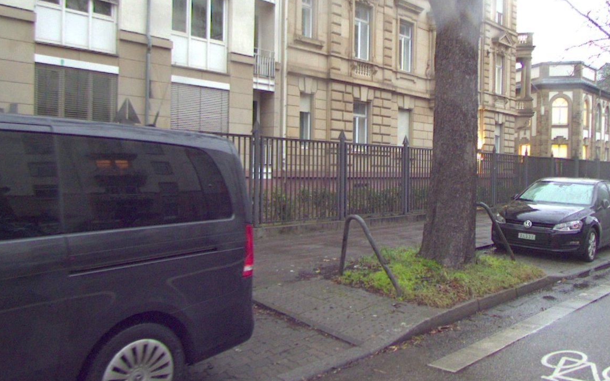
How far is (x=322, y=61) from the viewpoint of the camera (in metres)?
19.8

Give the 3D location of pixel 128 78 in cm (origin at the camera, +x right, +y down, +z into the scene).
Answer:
(-488, -300, 1447)

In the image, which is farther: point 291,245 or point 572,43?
point 572,43

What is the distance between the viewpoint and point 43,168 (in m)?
2.84

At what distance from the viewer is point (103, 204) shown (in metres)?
3.05

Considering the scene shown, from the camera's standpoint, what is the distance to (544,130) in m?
40.5

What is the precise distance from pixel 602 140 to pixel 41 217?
48144mm

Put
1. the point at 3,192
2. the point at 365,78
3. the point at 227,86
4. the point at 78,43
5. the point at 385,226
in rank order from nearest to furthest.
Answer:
the point at 3,192
the point at 385,226
the point at 78,43
the point at 227,86
the point at 365,78

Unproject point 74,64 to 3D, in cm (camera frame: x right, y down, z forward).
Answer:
(-594, -312, 1344)

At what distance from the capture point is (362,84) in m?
21.2

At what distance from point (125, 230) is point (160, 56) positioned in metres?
13.0

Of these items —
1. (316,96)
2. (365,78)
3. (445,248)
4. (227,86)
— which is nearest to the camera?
(445,248)

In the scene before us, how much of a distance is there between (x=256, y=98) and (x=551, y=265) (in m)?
12.4

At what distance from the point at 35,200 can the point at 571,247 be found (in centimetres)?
885

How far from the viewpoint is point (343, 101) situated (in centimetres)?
2049

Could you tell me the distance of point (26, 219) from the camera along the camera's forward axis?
2.73m

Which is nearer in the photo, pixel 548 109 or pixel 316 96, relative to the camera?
pixel 316 96

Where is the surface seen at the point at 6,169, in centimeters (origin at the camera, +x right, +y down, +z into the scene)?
(-154, -10, 271)

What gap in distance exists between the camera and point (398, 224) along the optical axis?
13.0 metres

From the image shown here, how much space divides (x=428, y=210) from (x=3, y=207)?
5.75 m

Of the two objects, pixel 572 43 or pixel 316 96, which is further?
pixel 316 96

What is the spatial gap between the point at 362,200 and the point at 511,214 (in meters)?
5.88

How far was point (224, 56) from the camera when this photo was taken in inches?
665
